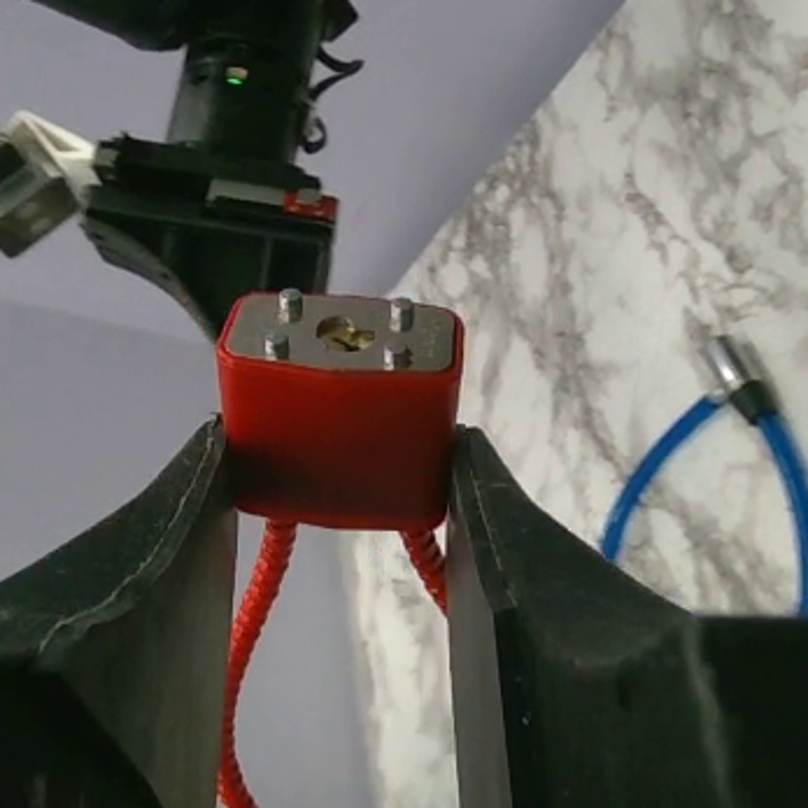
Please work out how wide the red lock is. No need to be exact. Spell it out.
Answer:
three centimetres
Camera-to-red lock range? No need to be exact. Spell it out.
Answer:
twelve centimetres
